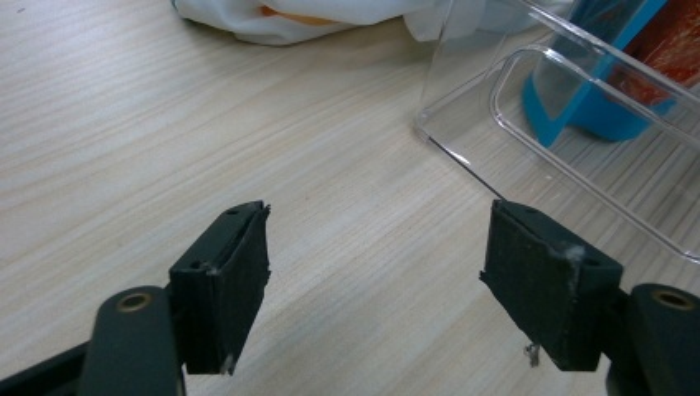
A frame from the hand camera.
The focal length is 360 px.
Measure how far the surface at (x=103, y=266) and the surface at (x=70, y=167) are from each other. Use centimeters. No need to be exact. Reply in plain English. Between the surface at (x=103, y=266) and the surface at (x=70, y=167), the distance is 5 cm.
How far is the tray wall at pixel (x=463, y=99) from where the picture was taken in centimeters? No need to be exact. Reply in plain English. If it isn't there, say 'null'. The image puts the tray wall at pixel (x=463, y=99) at a depth of 20 cm.
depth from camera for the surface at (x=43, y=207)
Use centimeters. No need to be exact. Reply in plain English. The estimated depth of the surface at (x=43, y=207) from the camera is 14 cm.
